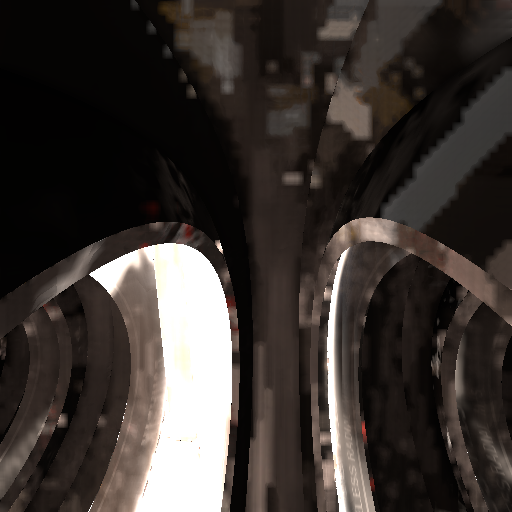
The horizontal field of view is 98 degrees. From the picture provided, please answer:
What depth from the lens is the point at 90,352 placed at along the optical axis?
462 millimetres

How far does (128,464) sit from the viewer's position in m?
0.345

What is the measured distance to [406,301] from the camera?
1.334 feet

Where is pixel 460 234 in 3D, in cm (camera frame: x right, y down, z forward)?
(5.6, -0.6, 6.1)

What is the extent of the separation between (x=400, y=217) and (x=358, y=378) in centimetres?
33.1

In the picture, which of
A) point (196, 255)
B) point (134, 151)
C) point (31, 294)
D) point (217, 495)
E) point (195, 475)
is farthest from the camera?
point (196, 255)

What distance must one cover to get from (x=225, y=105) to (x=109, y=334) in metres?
0.520

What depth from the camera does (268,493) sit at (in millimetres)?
363

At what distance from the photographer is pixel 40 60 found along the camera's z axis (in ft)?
0.255

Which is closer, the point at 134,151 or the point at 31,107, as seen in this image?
the point at 31,107

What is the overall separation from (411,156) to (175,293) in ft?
1.200

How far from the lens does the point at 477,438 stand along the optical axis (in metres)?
0.330

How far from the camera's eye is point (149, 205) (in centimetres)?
12.1

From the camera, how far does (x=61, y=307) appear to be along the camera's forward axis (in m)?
0.384

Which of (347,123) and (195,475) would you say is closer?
(347,123)

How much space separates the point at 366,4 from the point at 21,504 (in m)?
0.668

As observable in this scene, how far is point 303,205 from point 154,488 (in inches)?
19.70

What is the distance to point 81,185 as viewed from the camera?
0.084 m

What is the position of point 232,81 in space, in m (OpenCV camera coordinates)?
(-0.015, -0.111, 0.140)

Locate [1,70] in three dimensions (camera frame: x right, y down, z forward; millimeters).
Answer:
(-82, -60, 71)

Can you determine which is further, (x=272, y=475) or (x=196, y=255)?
(x=196, y=255)

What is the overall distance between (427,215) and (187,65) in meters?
0.145

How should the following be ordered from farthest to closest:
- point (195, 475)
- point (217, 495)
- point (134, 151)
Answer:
point (195, 475) > point (217, 495) > point (134, 151)
